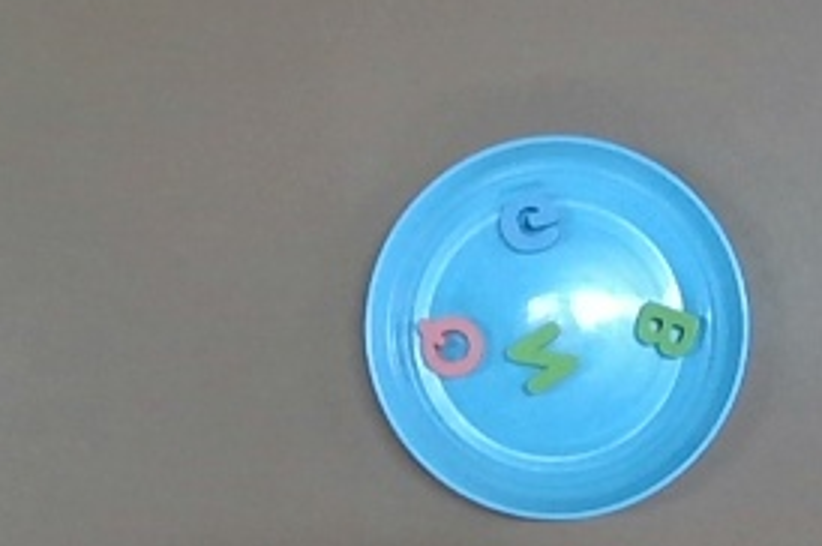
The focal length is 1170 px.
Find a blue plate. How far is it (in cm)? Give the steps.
Pixel: (559, 304)
Edges: (367, 328), (748, 328)
Apparent size = 748 - 367 = 381 px
Physical size: about 20.0 cm
Depth = focal length * physical size / apparent size = 1170 * 20.0 / 381 = 61.4 cm
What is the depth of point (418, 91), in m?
0.630
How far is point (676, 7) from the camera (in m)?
0.625
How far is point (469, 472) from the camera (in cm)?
61.3
